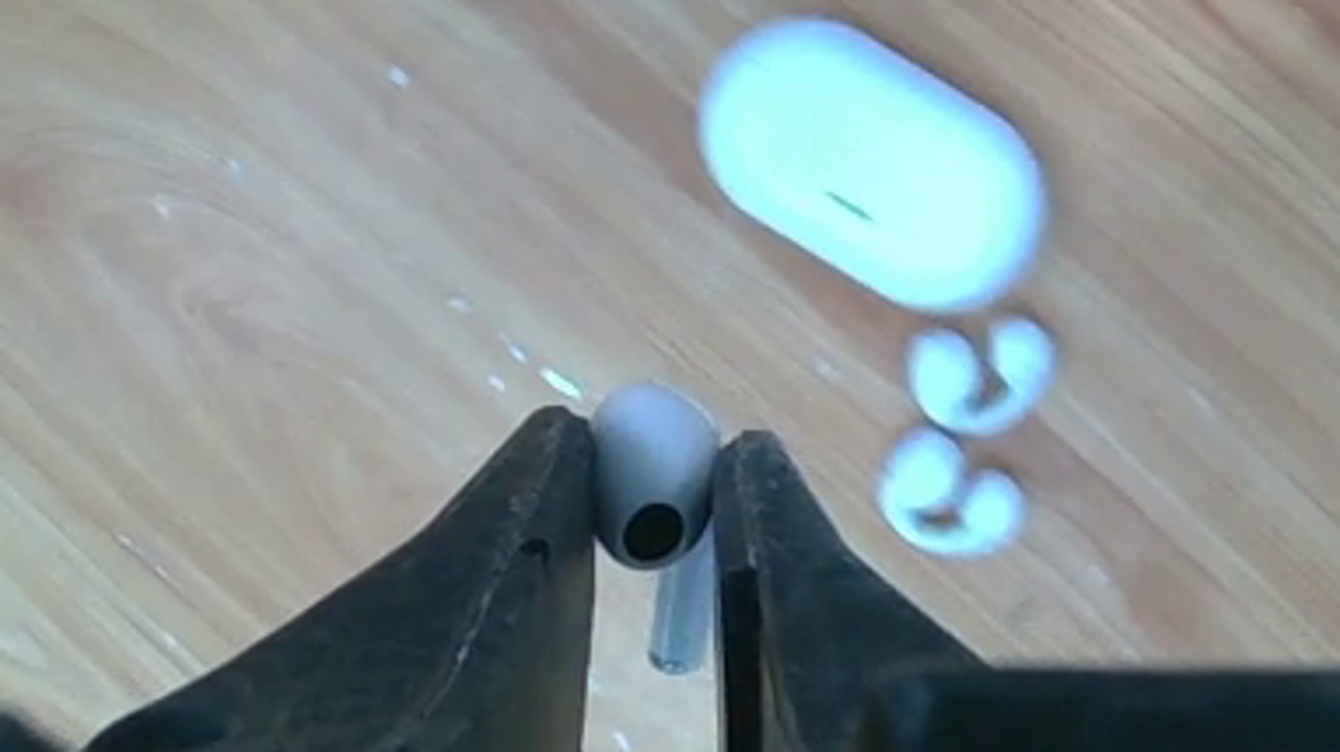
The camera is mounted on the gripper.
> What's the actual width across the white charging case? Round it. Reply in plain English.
0.04 m
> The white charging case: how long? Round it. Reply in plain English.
Looks like 0.07 m.
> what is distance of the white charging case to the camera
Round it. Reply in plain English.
It's 0.27 m away.
